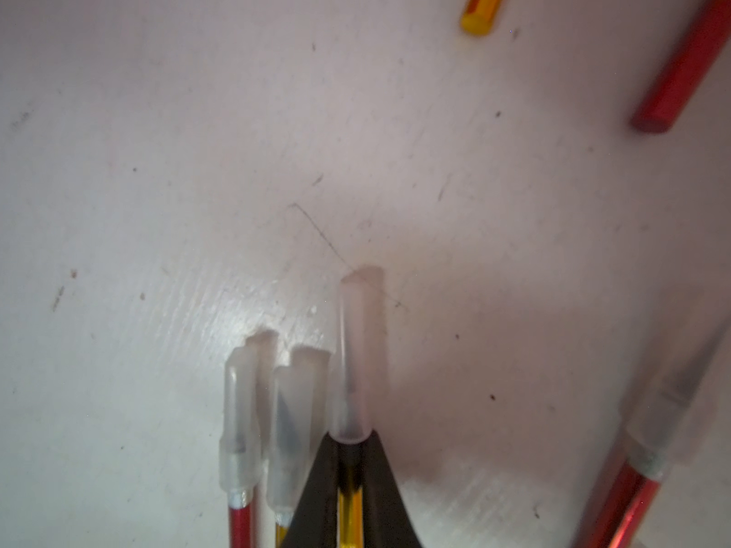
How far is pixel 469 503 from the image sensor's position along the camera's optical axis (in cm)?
9.8

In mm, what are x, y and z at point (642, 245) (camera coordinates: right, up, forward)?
(70, 7, 81)

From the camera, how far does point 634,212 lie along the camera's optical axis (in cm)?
8.0

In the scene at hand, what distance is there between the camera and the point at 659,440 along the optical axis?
88mm

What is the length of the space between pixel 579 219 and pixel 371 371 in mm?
68

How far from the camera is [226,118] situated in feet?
0.276

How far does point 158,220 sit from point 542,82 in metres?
0.111

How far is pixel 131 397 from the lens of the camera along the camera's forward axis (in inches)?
4.04

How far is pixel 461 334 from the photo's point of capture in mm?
89

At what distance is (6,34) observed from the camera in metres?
0.086

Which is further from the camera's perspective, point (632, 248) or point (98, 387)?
point (98, 387)

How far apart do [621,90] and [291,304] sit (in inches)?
3.88

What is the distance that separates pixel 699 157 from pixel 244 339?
0.128 metres

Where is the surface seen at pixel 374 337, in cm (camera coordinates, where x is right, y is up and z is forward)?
(0.2, -1.8, 9.2)

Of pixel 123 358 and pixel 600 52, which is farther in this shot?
pixel 123 358

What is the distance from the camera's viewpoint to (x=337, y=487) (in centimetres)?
8.4

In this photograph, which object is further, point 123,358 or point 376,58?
point 123,358
